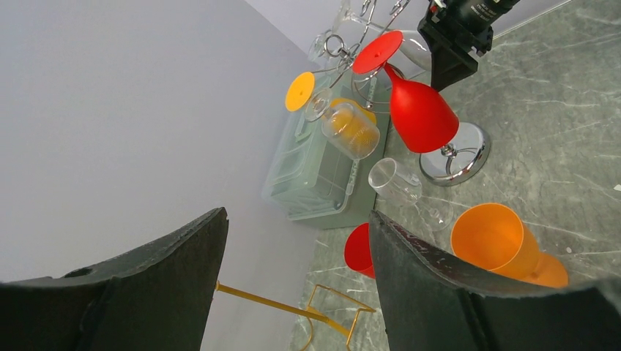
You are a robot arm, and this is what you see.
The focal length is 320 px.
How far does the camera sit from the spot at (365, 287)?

That's 675 mm.

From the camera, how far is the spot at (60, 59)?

Somewhere near 606 mm.

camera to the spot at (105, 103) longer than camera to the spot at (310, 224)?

no

